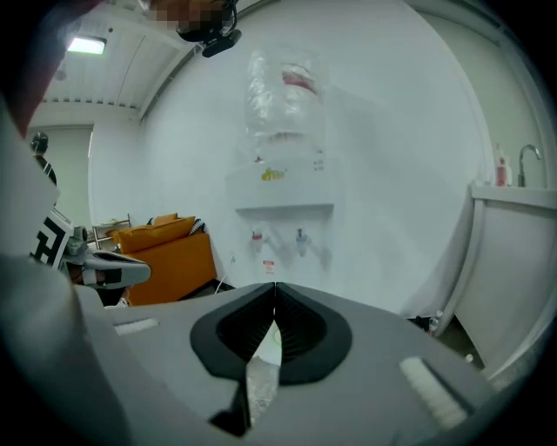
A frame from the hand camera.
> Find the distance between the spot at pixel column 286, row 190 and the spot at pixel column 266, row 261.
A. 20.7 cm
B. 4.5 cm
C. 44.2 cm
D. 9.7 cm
A. 20.7 cm
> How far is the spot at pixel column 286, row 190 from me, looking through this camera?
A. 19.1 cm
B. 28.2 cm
B. 28.2 cm
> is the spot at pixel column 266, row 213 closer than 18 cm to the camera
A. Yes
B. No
B. No
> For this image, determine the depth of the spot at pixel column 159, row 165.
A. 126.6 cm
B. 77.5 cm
A. 126.6 cm
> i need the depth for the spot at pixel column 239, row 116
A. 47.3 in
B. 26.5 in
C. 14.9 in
B. 26.5 in
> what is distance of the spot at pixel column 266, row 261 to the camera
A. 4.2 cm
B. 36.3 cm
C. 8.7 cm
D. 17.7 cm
B. 36.3 cm
